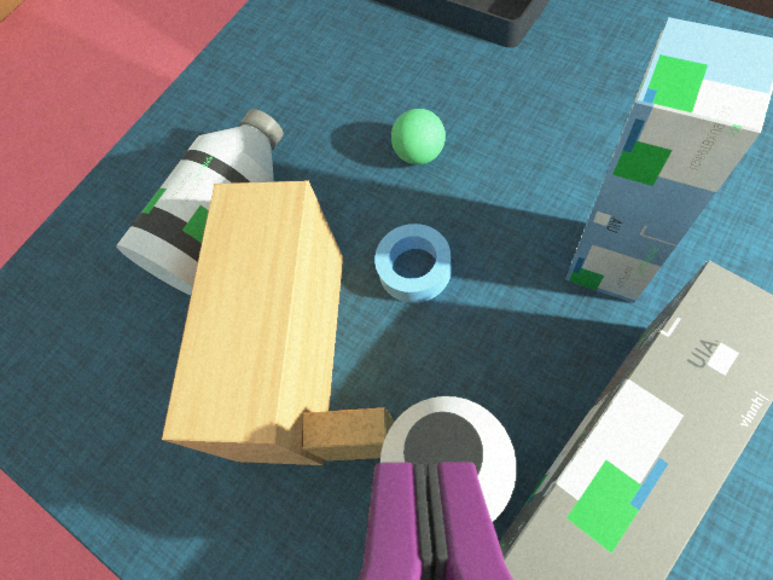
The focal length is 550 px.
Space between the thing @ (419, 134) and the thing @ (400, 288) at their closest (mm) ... 53mm
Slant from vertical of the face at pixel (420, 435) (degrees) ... 90 degrees
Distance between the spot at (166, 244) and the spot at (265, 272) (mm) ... 97mm
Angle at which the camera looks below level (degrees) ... 66 degrees
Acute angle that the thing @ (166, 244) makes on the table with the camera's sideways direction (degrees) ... 62 degrees
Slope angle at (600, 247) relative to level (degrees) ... 90 degrees
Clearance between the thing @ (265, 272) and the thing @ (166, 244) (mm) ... 12mm
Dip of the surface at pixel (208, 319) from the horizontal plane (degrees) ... 0 degrees
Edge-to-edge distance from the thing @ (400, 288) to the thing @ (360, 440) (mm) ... 83mm
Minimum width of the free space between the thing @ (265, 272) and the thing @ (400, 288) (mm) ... 27mm
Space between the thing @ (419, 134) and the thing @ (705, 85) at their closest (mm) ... 114mm
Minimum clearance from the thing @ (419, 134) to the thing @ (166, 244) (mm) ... 81mm
